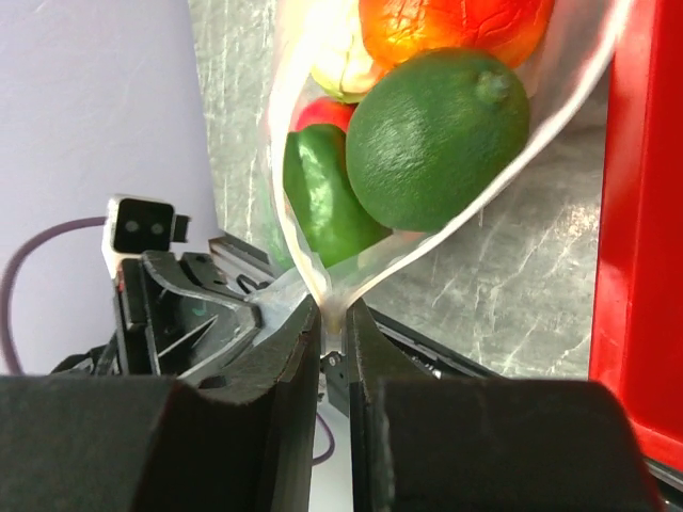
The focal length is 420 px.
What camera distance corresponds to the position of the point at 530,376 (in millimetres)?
281

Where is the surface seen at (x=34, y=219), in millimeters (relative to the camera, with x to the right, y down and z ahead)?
(-429, -47, 564)

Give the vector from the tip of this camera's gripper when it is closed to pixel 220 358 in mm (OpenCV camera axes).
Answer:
(-63, 37, 72)

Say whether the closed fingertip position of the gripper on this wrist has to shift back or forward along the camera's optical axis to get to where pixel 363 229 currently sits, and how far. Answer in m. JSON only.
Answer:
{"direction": "forward", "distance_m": 0.031}

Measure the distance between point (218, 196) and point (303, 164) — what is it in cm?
52.2

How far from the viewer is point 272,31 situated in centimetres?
43.1

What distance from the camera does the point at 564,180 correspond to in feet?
0.769

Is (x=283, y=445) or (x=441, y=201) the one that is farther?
(x=441, y=201)

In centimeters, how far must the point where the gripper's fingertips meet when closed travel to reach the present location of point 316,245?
4.0

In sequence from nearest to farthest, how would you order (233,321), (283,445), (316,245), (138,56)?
1. (283,445)
2. (316,245)
3. (233,321)
4. (138,56)

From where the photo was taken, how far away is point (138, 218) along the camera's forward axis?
308 millimetres

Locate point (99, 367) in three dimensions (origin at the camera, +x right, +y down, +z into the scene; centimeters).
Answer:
(-18.5, 8.4, 30.8)

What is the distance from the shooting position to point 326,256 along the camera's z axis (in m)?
0.181

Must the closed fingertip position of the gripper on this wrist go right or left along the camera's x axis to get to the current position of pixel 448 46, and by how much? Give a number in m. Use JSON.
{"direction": "right", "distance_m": 0.041}

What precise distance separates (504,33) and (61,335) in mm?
704

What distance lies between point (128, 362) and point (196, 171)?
47.8cm

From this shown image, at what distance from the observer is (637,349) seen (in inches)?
6.09

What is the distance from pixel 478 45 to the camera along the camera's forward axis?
15.2 cm

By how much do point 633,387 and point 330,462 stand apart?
0.435 metres

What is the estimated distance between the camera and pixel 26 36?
1.692 feet

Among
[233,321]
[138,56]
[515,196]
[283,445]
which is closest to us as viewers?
[283,445]

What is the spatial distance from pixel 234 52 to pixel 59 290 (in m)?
0.421

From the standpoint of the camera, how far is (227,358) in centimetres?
22.0

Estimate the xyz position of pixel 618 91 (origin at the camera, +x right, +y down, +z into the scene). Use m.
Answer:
(0.088, -0.054, 0.137)

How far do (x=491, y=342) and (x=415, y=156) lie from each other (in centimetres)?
19.8

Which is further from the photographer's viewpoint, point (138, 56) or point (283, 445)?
point (138, 56)
